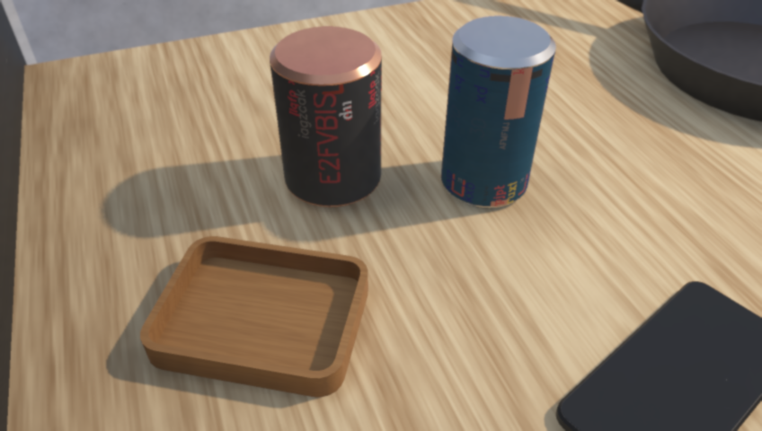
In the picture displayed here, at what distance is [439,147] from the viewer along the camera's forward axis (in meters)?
0.531

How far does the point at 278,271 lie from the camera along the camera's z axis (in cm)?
42.6

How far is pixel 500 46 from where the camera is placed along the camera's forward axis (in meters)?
0.406

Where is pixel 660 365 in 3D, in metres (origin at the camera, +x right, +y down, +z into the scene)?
(0.158, 0.085, 0.367)

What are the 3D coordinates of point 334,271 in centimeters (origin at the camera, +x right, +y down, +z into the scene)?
(-3.0, 3.6, 42.1)

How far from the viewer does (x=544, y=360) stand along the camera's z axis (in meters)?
0.379

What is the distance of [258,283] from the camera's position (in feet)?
1.373

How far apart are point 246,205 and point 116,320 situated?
12.4 cm

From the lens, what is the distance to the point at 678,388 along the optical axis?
1.169 ft

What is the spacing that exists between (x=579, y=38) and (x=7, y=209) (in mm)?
544

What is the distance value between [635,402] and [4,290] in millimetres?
375

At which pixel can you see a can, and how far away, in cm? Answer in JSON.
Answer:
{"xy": [329, 114], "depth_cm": 41.8}

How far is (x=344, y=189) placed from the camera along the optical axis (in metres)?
0.463

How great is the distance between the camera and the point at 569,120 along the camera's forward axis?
0.561 meters

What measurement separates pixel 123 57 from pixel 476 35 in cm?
38.6

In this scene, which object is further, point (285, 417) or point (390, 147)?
point (390, 147)

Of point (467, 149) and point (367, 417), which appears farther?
point (467, 149)
